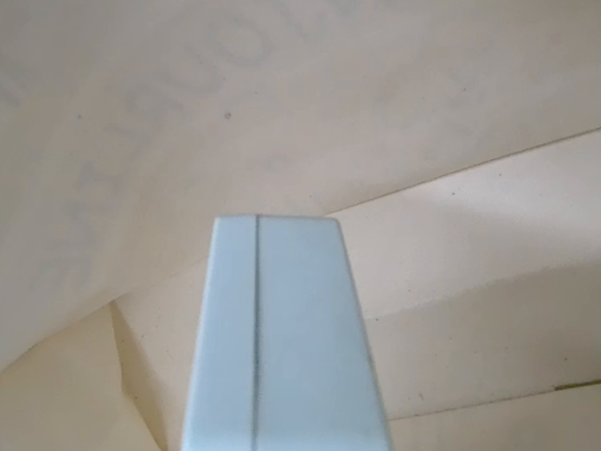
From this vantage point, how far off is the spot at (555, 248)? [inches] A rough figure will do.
10 in
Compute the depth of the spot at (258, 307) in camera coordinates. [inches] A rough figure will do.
3 in
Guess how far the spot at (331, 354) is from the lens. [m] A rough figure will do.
0.07 m
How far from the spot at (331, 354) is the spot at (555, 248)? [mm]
224 mm
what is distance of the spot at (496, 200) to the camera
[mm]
262 mm
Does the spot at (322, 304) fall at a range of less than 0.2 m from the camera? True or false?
true
